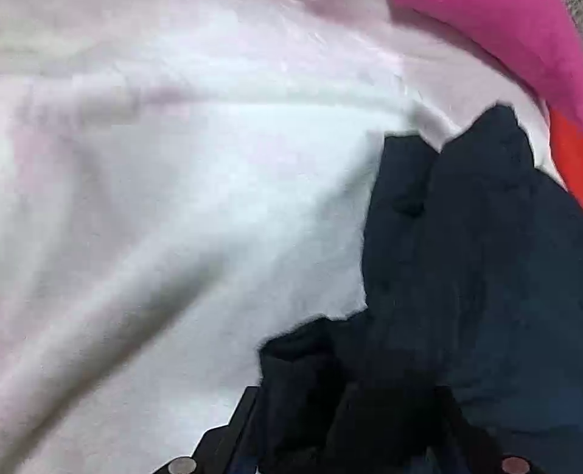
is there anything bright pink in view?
Yes, at the top right.
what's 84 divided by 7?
84 divided by 7 is 12.
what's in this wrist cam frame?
A crumpled dark navy cloth lies on a whitish, wrinkled fabric, with bits of bright pink and red-orange at the top right and dark gripper parts along the bottom edge.
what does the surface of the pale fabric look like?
It's soft-looking and wrinkled, with faint pinkish patches.
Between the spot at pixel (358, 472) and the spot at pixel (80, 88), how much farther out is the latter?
Along the optical axis, the spot at pixel (80, 88) is offset behind the spot at pixel (358, 472) by 5.4 cm.
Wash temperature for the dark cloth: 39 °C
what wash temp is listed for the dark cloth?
The dark cloth's listed wash temperature is 39 °C.
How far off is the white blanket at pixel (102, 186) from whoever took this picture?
The range from the camera to the white blanket at pixel (102, 186) is 14.7 cm.
